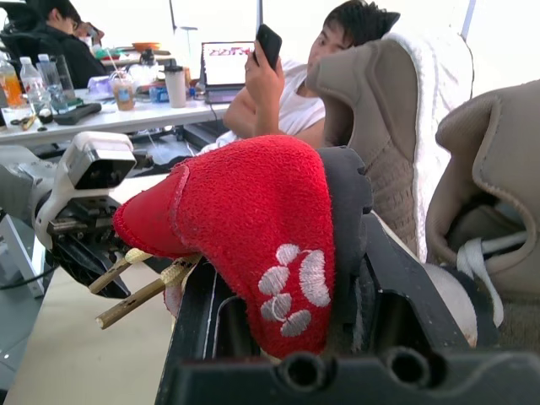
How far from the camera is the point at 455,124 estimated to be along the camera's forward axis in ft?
0.418

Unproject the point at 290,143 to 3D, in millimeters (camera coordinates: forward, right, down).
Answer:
(63, 4, -11)

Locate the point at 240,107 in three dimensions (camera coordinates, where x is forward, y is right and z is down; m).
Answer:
(1.085, -0.100, -0.315)

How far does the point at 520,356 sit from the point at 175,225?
6.0 cm

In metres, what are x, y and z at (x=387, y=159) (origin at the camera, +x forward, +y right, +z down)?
(0.248, 0.088, -0.033)

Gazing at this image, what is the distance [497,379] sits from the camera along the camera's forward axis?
4.5 centimetres

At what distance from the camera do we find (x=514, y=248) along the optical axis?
12.9 cm

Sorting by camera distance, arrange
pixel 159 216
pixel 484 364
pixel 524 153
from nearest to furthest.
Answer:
1. pixel 484 364
2. pixel 159 216
3. pixel 524 153

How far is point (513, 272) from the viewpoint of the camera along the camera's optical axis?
0.127 meters

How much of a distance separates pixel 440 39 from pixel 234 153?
231 millimetres

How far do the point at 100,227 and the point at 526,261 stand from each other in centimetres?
28.3

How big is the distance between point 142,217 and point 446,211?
0.142 m

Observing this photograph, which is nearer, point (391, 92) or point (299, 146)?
point (299, 146)

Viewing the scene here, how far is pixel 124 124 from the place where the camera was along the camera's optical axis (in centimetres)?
118.9

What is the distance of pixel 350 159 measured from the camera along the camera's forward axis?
7.2 centimetres

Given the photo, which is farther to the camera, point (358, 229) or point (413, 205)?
point (413, 205)

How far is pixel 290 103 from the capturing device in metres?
1.004

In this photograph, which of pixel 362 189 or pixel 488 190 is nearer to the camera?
pixel 362 189

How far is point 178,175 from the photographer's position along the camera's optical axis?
0.220 feet

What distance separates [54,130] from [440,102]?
1217mm

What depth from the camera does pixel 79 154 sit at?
24.8cm

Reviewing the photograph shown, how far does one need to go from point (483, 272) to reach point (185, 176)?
133 millimetres

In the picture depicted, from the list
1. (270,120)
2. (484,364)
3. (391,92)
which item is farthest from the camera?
(270,120)
